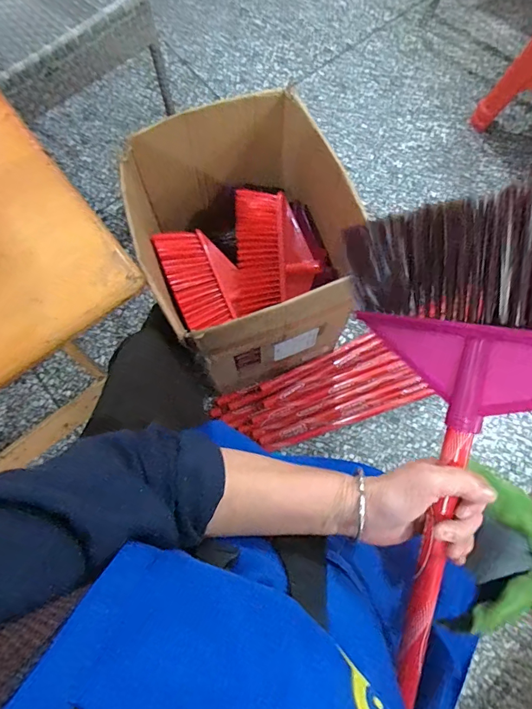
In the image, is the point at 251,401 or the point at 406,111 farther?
the point at 406,111

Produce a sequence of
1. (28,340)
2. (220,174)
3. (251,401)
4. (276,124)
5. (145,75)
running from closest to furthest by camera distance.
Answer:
(28,340), (276,124), (220,174), (251,401), (145,75)

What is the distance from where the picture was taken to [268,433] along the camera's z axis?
1.037 metres

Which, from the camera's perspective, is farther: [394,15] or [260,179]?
[394,15]

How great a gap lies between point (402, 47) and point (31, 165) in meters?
1.305

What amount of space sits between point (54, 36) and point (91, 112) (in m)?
0.401

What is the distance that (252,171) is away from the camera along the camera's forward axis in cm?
90.5

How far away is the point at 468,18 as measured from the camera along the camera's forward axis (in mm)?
1287

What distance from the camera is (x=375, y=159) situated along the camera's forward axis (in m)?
1.226

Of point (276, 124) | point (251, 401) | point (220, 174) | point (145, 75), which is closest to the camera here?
point (276, 124)

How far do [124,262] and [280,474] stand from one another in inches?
10.20

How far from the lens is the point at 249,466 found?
0.345m

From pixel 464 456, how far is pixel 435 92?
1315 millimetres

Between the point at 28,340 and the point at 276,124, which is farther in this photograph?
the point at 276,124

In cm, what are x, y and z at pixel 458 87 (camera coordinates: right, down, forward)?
(57.8, -80.4, 125.8)

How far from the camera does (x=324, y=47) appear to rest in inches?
50.32

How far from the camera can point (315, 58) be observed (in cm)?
127.1

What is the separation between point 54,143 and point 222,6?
0.665 m

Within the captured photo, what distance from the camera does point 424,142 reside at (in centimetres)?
123.2

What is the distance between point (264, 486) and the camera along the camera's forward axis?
33.8 cm

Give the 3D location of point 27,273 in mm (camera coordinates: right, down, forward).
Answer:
(-238, -81, 417)

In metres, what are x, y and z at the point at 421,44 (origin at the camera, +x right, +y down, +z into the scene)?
(0.476, -0.948, 1.279)

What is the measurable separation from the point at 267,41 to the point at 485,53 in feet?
2.174
